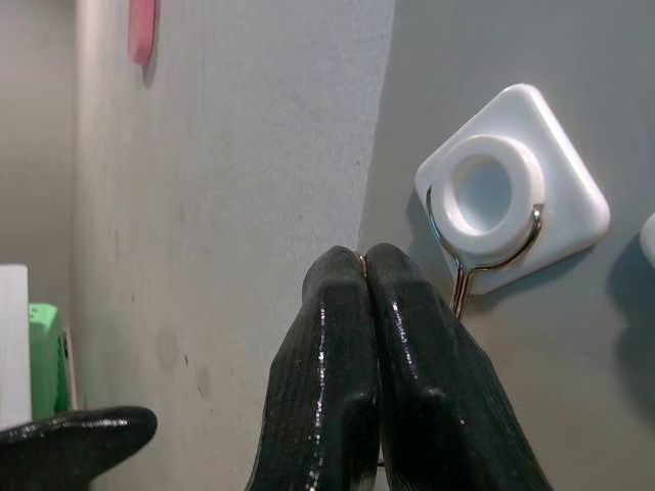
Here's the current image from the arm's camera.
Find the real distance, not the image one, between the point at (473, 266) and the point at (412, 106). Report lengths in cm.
5.1 cm

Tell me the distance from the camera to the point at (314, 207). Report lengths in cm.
16.0 cm

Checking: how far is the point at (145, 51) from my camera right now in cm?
42.1 cm

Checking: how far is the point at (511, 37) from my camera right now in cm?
9.4 cm

